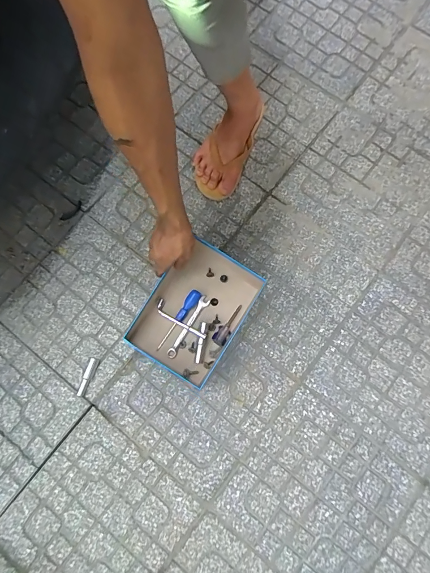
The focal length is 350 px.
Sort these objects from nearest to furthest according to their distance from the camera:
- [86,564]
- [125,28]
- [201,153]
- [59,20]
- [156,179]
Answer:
[125,28] → [156,179] → [59,20] → [86,564] → [201,153]

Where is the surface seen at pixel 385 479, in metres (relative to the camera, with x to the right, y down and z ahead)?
(0.327, 0.371, 0.674)

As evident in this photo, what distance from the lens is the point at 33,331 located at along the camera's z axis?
2.432 feet

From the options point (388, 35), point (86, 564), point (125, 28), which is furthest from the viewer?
point (388, 35)

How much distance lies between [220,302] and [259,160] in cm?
36.3

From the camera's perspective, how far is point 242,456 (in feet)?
2.258

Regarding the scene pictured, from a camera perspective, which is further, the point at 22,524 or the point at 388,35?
the point at 388,35

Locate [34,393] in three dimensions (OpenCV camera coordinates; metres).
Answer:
(-0.363, 0.216, 0.708)

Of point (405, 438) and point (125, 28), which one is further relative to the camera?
point (405, 438)

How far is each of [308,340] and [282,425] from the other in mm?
179

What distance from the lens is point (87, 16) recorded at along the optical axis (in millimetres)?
279

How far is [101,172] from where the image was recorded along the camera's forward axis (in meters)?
0.822

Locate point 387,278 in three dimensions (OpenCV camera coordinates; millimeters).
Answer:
(373, -17, 765)

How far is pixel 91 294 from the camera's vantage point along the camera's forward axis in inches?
29.96

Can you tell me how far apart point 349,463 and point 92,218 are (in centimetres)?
74.0

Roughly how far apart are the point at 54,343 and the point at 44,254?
7.77 inches

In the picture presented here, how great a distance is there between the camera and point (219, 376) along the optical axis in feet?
2.376

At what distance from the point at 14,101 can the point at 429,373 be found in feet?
2.843

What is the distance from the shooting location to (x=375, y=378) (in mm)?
720

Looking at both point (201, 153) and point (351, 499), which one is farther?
point (201, 153)

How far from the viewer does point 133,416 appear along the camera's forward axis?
705 mm

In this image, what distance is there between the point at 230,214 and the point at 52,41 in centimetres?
43.9

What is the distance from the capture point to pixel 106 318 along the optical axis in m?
0.750
